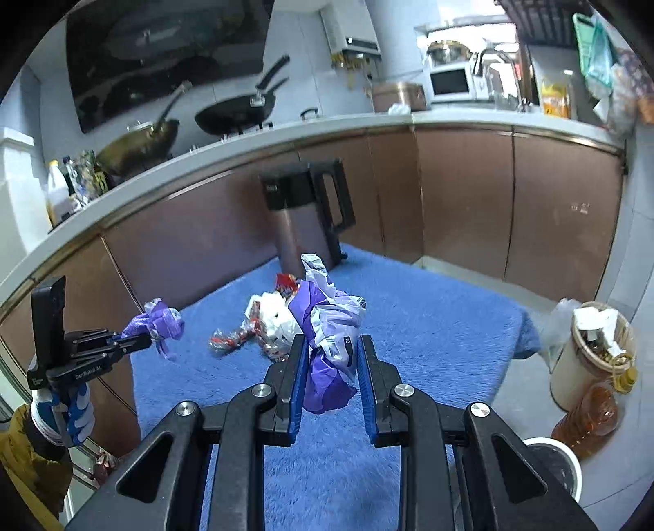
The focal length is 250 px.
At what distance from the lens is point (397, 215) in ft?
3.340

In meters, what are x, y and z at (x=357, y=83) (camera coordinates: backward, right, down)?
(-1.274, 0.165, -1.265)

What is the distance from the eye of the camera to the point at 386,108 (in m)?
1.182

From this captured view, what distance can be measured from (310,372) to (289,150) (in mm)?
669

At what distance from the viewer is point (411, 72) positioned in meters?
1.156

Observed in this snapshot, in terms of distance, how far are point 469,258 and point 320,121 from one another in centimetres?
85.3

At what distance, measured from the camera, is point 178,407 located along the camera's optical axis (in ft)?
0.202

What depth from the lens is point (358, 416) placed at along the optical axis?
0.262 metres

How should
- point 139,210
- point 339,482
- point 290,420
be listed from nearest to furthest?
point 290,420 → point 339,482 → point 139,210

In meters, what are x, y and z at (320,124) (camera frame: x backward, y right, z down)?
(-0.651, -0.034, -0.457)

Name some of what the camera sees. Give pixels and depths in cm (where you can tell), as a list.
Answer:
- white bucket (551, 461)
- oil bottle (592, 413)
- full waste bin (592, 347)
- purple-and-white plastic bag (327, 326): 11.1 cm

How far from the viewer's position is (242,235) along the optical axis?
2.065ft

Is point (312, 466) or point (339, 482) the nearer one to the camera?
point (339, 482)

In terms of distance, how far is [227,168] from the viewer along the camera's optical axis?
1.785 ft

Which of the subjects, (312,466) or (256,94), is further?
(256,94)

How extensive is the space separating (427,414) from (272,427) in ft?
0.156

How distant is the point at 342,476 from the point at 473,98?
5.289 ft

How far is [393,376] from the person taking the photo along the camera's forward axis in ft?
0.294
